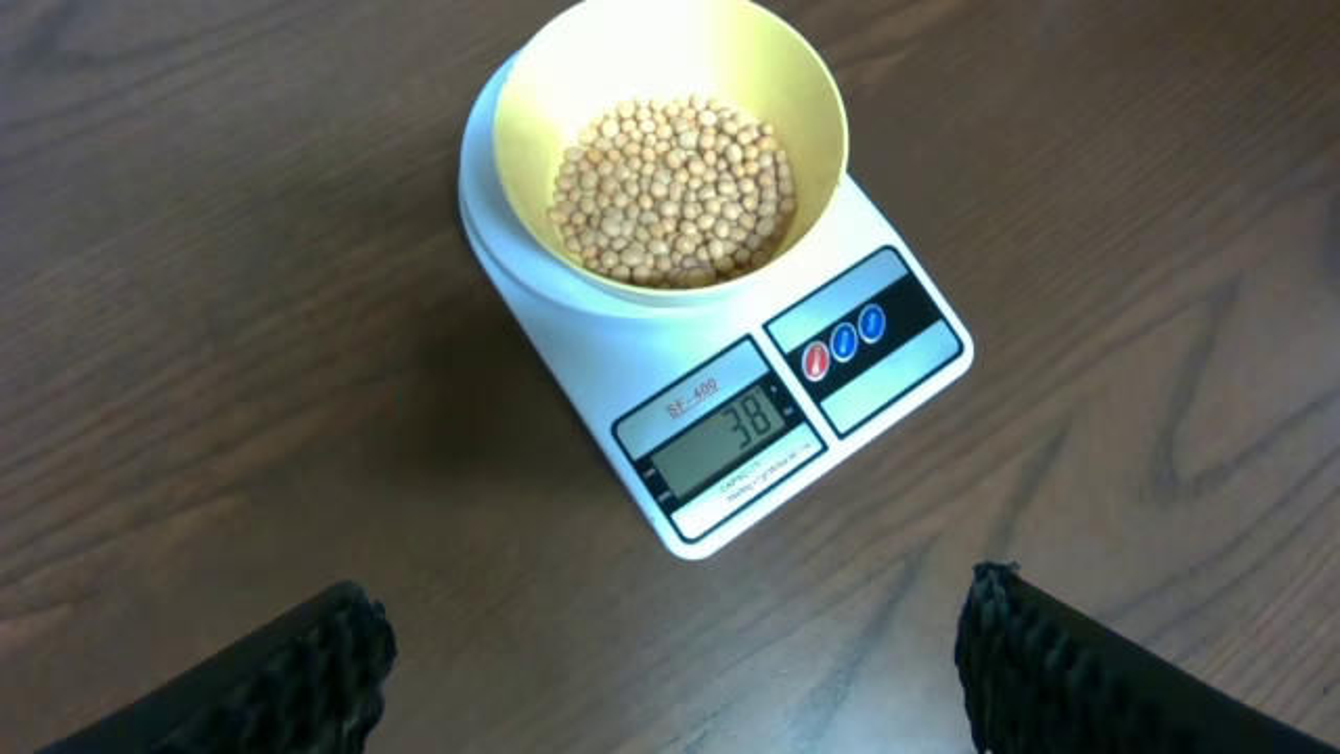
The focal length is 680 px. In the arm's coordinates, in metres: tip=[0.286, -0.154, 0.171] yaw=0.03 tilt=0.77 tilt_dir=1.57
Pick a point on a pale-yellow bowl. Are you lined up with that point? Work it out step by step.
Pale-yellow bowl: at (654, 139)
Where the gripper would land, going straight down: (658, 605)
Offset right in the image ~ -0.004 m
Offset up in the image ~ 0.176 m
Image right, in the arm's axes = (cos(yaw), sin(yaw)) = (cos(0.03), sin(0.03)) = (1.000, 0.030)
Image up, in the arm's axes = (-sin(yaw), cos(yaw)) = (-0.030, 1.000)
Move = offset right * image right + offset up * image up = -0.004 * (1.000, 0.030) + 0.176 * (-0.030, 1.000) = (-0.009, 0.176) m
Goal = tip + move = (0.286, -0.154) + (-0.009, 0.176) = (0.277, 0.022) m
Length of the move = sqrt((-0.009)**2 + 0.176**2) = 0.176 m
Lined up (within 0.02 m)? 0.176 >= 0.02, so no
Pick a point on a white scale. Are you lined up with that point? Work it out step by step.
White scale: at (779, 398)
Where the gripper would land, going straight down: (658, 605)
Offset right in the image ~ 0.047 m
Offset up in the image ~ 0.079 m
Image right, in the arm's axes = (cos(yaw), sin(yaw)) = (cos(0.03), sin(0.03)) = (1.000, 0.030)
Image up, in the arm's axes = (-sin(yaw), cos(yaw)) = (-0.030, 1.000)
Move = offset right * image right + offset up * image up = 0.047 * (1.000, 0.030) + 0.079 * (-0.030, 1.000) = (0.045, 0.080) m
Goal = tip + move = (0.286, -0.154) + (0.045, 0.080) = (0.331, -0.074) m
Length of the move = sqrt(0.045**2 + 0.080**2) = 0.092 m
Lined up (within 0.02 m)? 0.092 >= 0.02, so no
